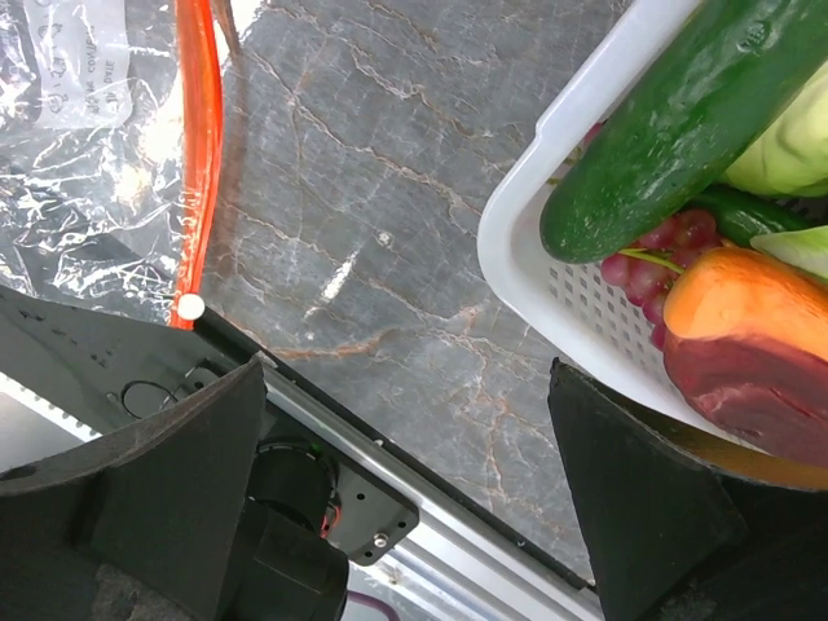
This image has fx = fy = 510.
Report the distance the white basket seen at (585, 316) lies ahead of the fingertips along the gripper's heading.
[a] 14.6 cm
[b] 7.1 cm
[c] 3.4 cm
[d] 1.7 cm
b
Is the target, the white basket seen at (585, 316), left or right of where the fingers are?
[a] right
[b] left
a
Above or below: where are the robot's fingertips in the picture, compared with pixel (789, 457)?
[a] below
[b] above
b
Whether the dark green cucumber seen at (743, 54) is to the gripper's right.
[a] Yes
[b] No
a
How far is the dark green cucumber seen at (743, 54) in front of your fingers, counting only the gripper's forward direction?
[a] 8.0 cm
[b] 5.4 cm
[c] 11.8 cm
a
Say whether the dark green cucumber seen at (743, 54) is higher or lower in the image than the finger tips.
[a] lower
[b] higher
b
